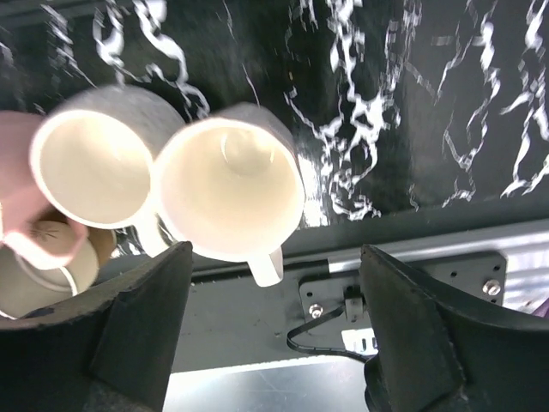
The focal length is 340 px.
1. The pink mug at pixel 23,203 on the left side of the tool? Write 1 for yes and 0 for no.
1
2. Along the line the hand is pointing, how far ahead of the fingertips does the pink mug at pixel 23,203 lie (centimetres)?
Approx. 6.0 cm.
